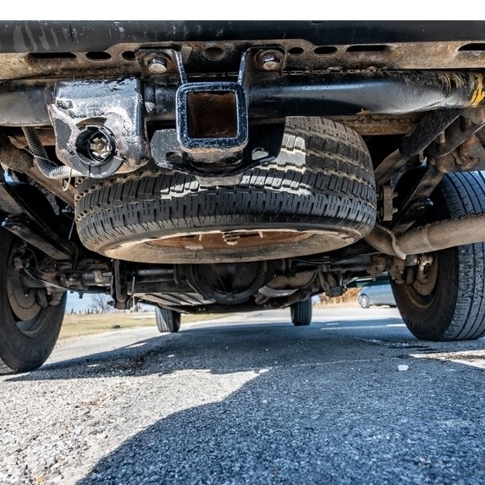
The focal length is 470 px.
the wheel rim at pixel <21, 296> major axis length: 0.39 m
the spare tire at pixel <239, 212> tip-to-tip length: 0.73 m
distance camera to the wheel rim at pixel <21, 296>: 1.98 m
